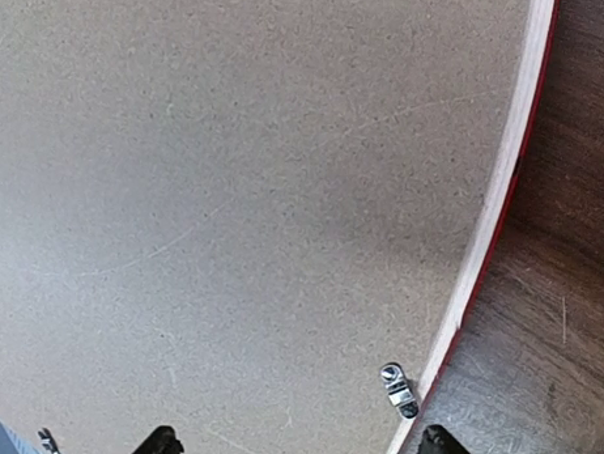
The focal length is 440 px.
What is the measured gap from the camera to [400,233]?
14.8 cm

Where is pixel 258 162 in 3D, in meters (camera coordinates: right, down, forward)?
(-0.016, -0.023, 0.158)

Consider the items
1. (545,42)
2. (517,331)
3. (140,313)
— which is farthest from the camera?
(140,313)

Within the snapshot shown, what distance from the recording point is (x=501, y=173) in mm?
138

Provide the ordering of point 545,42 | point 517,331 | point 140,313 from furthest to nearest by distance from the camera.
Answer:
point 140,313
point 517,331
point 545,42

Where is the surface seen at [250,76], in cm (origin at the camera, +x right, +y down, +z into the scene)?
(-1.9, -5.5, 15.4)

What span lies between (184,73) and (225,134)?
3.0cm

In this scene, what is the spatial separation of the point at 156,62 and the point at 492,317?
0.166m

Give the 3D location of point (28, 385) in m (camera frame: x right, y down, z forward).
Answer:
(-0.159, 0.094, 0.214)

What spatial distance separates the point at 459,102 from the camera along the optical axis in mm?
138

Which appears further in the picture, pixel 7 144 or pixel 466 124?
pixel 7 144

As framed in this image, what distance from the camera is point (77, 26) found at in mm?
171

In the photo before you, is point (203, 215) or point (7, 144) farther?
point (7, 144)

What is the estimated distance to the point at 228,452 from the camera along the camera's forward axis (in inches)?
7.09

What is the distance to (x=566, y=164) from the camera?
5.62 inches

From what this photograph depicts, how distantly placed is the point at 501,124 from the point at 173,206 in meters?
0.124

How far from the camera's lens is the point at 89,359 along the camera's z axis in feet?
0.635

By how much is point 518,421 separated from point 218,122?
165 millimetres

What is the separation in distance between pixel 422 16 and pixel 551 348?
0.425 ft

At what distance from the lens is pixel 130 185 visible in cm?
17.3

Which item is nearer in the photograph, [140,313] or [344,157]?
[344,157]

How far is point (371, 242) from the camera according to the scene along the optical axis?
151mm

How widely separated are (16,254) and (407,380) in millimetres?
198
